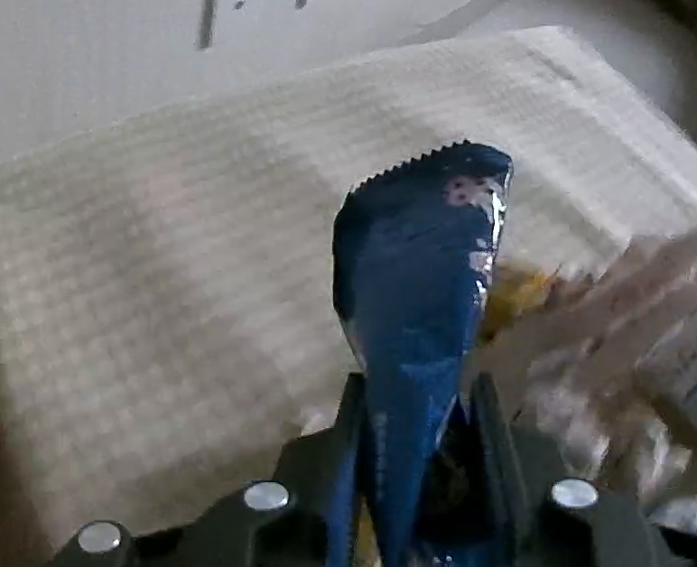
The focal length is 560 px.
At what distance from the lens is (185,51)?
0.565 metres

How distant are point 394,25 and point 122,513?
39.27 inches

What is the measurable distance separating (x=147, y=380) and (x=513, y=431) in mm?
177

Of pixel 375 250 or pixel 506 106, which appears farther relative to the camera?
pixel 506 106

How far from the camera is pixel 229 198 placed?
11.30 inches

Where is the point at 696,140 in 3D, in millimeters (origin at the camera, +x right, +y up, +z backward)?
(983, 403, -1314)

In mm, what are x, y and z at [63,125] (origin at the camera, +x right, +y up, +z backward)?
(-285, 148, -479)

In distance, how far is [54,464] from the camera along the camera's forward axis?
0.636 feet

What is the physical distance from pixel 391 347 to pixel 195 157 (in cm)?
22.8

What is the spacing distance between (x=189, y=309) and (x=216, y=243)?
39 millimetres

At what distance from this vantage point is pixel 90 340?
229 mm

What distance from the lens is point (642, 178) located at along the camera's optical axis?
14.91 inches

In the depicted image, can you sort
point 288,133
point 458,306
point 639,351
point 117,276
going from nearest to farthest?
1. point 458,306
2. point 639,351
3. point 117,276
4. point 288,133

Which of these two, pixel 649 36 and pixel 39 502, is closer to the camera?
pixel 39 502

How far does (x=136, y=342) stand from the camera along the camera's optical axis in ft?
0.766

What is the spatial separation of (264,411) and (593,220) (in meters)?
0.244

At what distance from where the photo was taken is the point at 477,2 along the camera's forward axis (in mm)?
1298

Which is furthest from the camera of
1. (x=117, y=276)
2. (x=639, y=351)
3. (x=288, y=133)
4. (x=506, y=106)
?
(x=506, y=106)

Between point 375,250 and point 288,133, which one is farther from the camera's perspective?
point 288,133

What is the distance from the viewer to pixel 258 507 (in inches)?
2.97

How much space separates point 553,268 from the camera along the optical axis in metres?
0.308

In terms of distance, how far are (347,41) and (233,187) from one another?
68.6 centimetres

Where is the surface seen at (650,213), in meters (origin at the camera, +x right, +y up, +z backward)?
(0.218, 0.049, -0.357)
